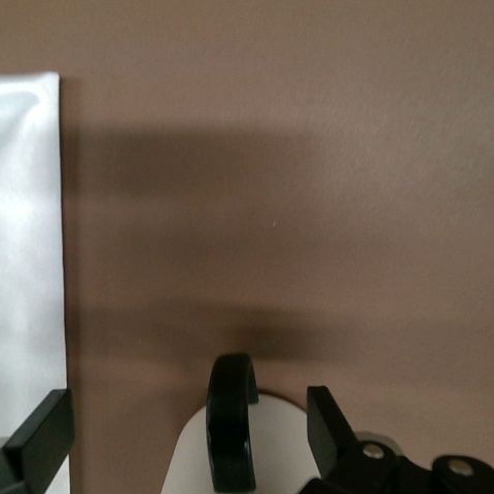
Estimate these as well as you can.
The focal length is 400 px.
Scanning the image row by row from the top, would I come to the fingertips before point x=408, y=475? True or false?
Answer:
true
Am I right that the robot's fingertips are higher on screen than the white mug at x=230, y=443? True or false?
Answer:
true
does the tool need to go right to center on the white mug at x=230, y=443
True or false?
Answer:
true
